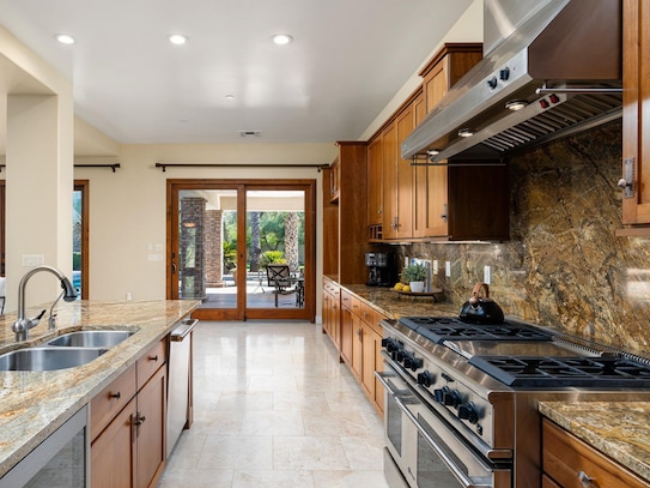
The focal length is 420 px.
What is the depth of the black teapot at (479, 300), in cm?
219.9
